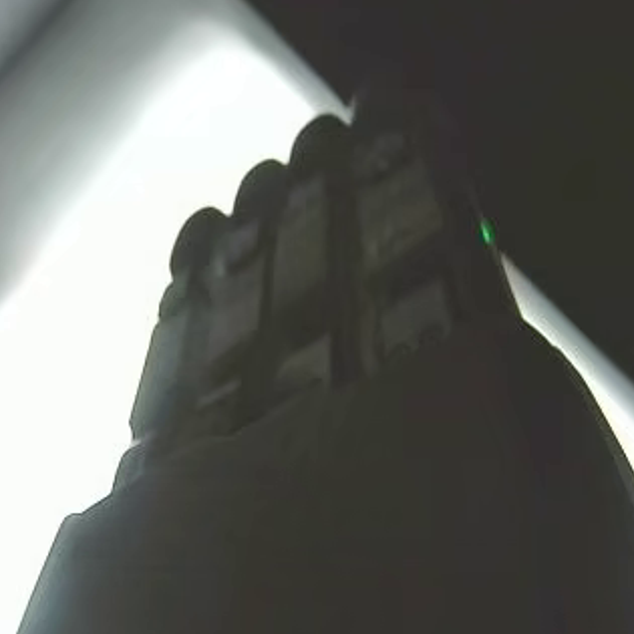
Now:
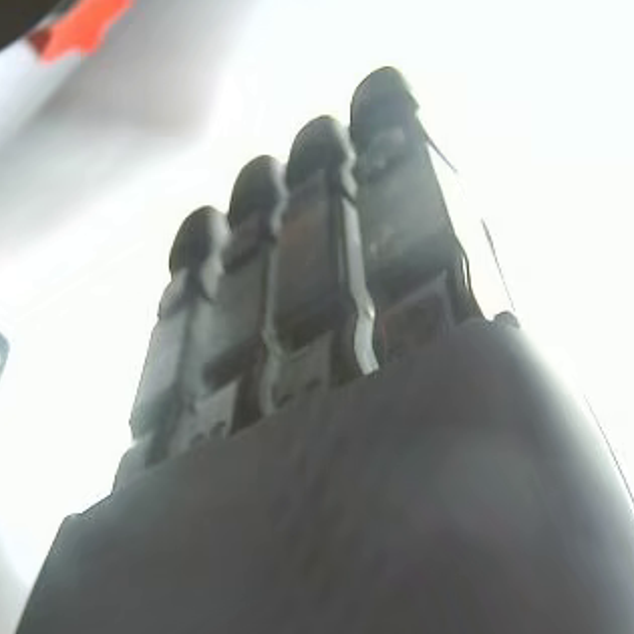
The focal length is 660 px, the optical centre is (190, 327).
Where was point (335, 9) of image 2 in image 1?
[92, 178]
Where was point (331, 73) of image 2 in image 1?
[96, 230]
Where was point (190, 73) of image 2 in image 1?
out of view
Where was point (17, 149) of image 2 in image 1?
out of view
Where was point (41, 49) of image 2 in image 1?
out of view
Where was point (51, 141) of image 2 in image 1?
out of view
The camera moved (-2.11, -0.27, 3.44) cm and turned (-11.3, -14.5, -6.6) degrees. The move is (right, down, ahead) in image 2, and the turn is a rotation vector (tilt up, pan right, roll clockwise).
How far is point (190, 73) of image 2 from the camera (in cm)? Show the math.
Same point in image 1: out of view, so can't triangulate
Depth by eye ≈ 39.3 cm
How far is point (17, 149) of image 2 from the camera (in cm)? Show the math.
Same point in image 1: out of view, so can't triangulate
Depth by eye ≈ 42.5 cm
